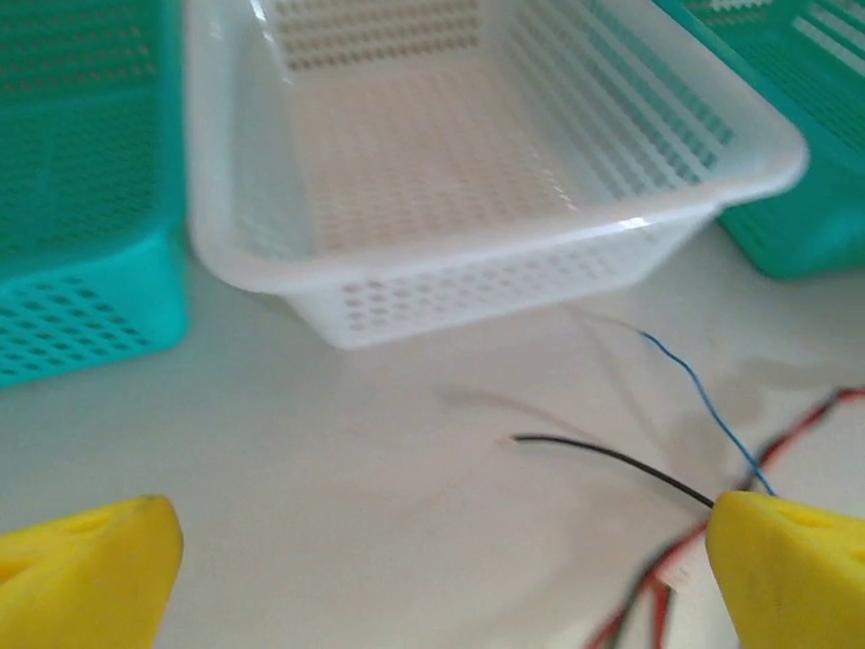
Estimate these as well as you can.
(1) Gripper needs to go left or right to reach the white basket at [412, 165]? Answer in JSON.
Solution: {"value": "left"}
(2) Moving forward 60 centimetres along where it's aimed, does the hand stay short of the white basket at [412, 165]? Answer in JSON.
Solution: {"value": false}
